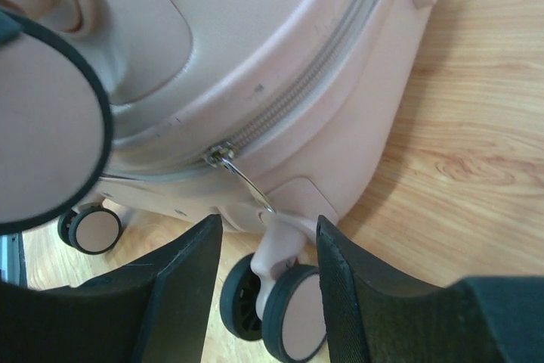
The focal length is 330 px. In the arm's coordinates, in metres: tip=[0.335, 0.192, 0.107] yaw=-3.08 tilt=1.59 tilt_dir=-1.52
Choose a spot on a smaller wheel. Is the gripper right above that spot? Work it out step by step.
Smaller wheel: pixel (91, 229)
Where the gripper would land: (338, 293)
Gap right in the picture ≈ -0.272 m
Gap up in the picture ≈ 0.117 m
Picture right, in the arm's axes = (cos(yaw), sin(yaw)) = (cos(-3.08), sin(-3.08)) = (-0.998, -0.062)
Picture up, in the arm's axes = (-sin(yaw), cos(yaw)) = (0.062, -0.998)
Move = gap right × picture right + gap up × picture up = -0.272 × (-0.998, -0.062) + 0.117 × (0.062, -0.998) = (0.279, -0.100) m
Target = tip + move = (0.335, 0.192) + (0.279, -0.100) = (0.614, 0.092) m
Distance to move = √(0.279² + (-0.100)²) = 0.296 m
Lined up (within 0.02 m)? 0.296 ≥ 0.02, so no
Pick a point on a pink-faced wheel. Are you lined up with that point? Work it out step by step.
Pink-faced wheel: pixel (294, 314)
Where the gripper would land: (338, 293)
Gap right in the picture ≈ -0.014 m
Gap up in the picture ≈ -0.021 m
Picture right, in the arm's axes = (cos(yaw), sin(yaw)) = (cos(-3.08), sin(-3.08)) = (-0.998, -0.062)
Picture up, in the arm's axes = (-sin(yaw), cos(yaw)) = (0.062, -0.998)
Move = gap right × picture right + gap up × picture up = -0.014 × (-0.998, -0.062) + (-0.021) × (0.062, -0.998) = (0.013, 0.022) m
Target = tip + move = (0.335, 0.192) + (0.013, 0.022) = (0.348, 0.214) m
Distance to move = √(0.013² + 0.022²) = 0.026 m
Lined up (within 0.02 m)? 0.026 ≥ 0.02, so no
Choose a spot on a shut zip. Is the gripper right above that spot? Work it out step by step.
Shut zip: pixel (301, 91)
Where the gripper would land: (338, 293)
Gap right in the picture ≈ 0.032 m (as if seen from straight overhead; perspective puts the point's pixel left of the landing spot)
Gap up in the picture ≈ 0.052 m
Picture right, in the arm's axes = (cos(yaw), sin(yaw)) = (cos(-3.08), sin(-3.08)) = (-0.998, -0.062)
Picture up, in the arm's axes = (-sin(yaw), cos(yaw)) = (0.062, -0.998)
Move = gap right × picture right + gap up × picture up = 0.032 × (-0.998, -0.062) + 0.052 × (0.062, -0.998) = (-0.029, -0.054) m
Target = tip + move = (0.335, 0.192) + (-0.029, -0.054) = (0.306, 0.138) m
Distance to move = √((-0.029)² + (-0.054)²) = 0.061 m
Lined up (within 0.02 m)? 0.061 ≥ 0.02, so no
